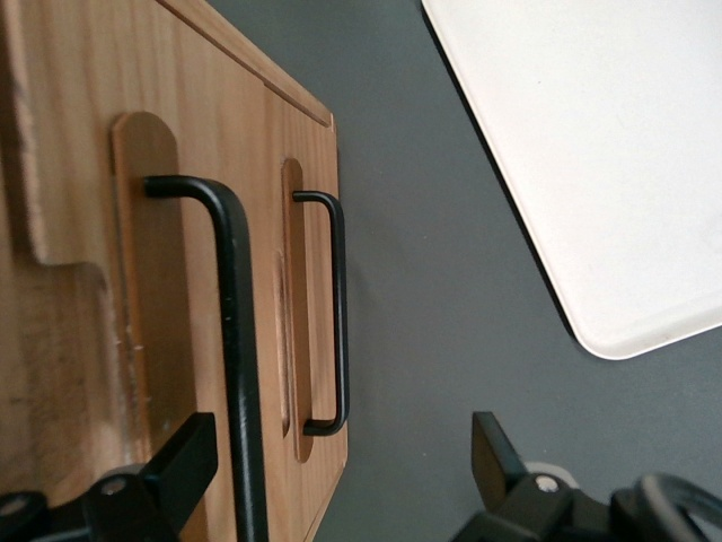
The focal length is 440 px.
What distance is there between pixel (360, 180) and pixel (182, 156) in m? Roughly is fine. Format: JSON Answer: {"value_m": 0.26}
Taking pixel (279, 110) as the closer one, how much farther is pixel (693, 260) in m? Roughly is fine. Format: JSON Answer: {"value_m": 0.10}
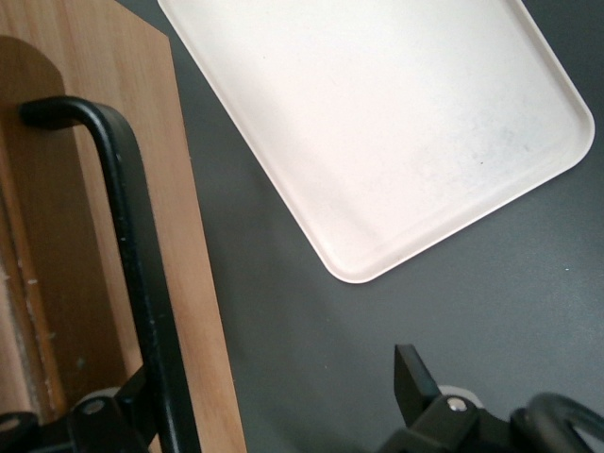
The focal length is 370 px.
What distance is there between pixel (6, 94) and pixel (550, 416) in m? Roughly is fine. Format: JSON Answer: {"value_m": 0.18}
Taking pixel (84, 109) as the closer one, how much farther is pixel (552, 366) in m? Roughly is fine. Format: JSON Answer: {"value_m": 0.24}
